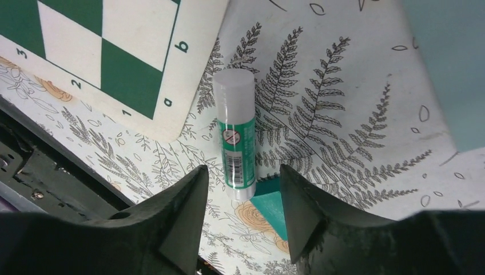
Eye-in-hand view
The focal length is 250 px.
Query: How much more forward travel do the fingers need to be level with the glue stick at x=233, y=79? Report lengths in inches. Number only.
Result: 0.4
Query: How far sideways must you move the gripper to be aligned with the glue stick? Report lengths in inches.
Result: 0.2 to the left
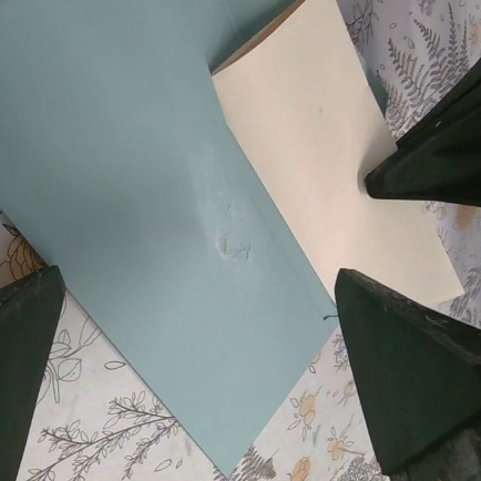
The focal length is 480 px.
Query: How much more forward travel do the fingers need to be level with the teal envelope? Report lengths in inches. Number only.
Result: 1.6
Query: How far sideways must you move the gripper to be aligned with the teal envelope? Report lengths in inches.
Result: 1.6 to the left
